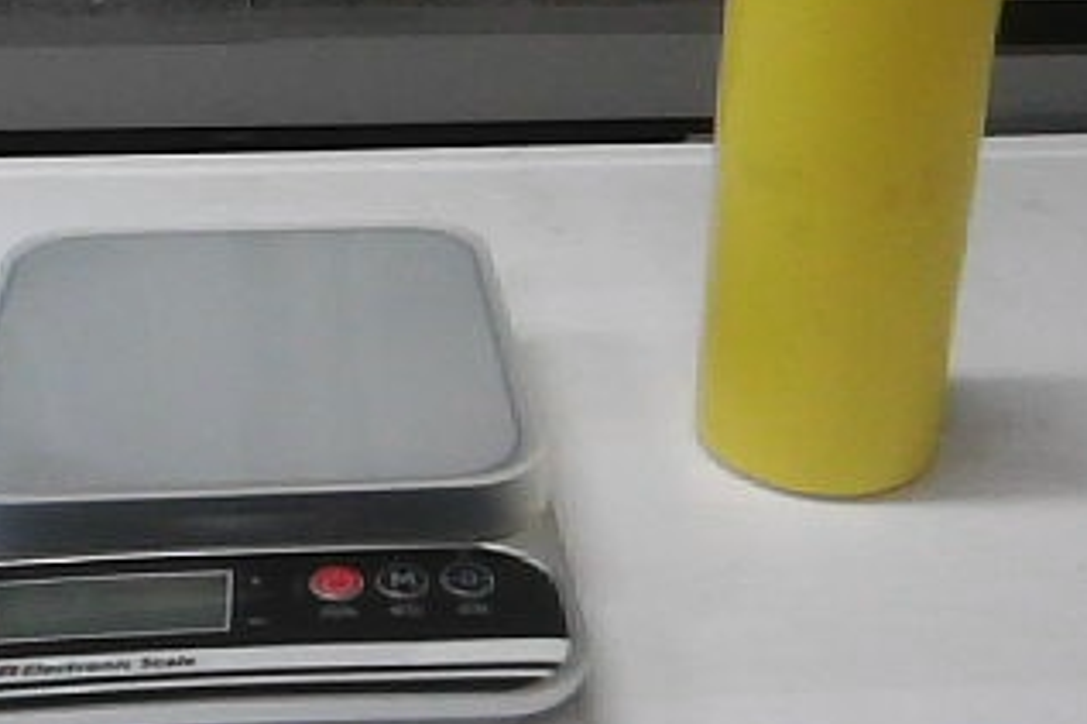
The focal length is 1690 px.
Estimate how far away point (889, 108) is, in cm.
39.1
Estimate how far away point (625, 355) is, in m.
0.50
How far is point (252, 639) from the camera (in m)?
0.35
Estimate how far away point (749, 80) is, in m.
0.41
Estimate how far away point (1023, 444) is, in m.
0.46
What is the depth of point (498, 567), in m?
0.37
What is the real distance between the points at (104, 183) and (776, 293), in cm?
29.4
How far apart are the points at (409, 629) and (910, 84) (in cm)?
17.0
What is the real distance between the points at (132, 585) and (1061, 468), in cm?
24.5
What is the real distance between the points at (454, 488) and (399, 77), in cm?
32.1
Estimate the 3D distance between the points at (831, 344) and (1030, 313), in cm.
14.5
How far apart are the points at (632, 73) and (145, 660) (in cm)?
39.4
